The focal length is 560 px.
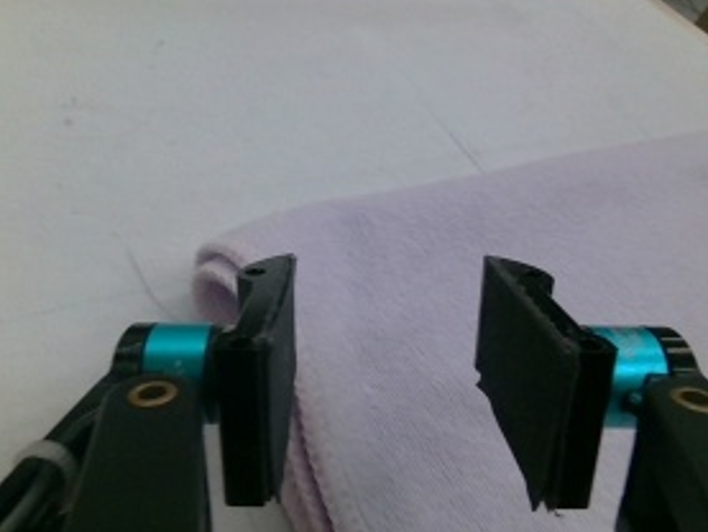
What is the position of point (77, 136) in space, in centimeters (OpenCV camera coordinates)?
(-8.9, -4.1, 17.5)

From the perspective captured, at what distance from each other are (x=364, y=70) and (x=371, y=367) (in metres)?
0.163

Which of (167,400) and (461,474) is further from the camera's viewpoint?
(461,474)

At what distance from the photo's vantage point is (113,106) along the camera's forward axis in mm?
189

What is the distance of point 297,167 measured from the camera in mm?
199

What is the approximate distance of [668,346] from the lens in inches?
3.08

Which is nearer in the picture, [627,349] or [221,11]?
[627,349]

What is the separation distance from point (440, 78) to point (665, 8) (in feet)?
1.063

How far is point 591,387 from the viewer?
0.072 m

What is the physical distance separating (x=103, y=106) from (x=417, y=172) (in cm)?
11.7

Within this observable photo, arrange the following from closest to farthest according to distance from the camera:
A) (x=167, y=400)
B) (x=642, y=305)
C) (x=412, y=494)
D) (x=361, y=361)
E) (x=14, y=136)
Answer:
(x=167, y=400) < (x=412, y=494) < (x=361, y=361) < (x=14, y=136) < (x=642, y=305)

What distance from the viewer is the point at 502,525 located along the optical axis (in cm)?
12.0

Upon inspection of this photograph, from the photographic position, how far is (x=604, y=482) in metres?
0.152

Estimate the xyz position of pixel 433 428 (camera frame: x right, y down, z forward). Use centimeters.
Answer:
(1.9, 3.9, 13.4)

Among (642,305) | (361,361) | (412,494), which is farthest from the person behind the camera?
(642,305)

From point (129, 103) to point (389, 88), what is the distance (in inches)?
4.53

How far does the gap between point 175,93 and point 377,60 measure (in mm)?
105

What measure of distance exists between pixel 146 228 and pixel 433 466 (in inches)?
4.07

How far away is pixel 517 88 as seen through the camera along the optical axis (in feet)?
0.961

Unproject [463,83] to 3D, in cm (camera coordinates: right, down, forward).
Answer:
(5.4, -9.1, 27.9)

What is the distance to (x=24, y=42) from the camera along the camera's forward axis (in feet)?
0.644

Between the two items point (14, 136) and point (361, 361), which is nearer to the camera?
point (361, 361)

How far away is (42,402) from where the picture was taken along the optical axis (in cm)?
12.1
